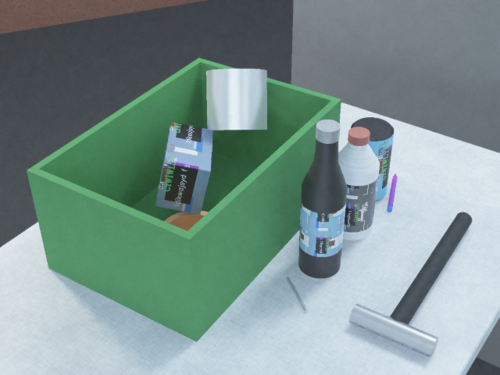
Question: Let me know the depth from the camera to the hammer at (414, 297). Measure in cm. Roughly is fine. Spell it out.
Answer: Ninety-seven centimetres.

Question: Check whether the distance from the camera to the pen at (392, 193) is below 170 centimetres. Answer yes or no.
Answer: Yes.

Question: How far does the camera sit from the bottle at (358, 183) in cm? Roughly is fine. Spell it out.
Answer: One hundred four centimetres.

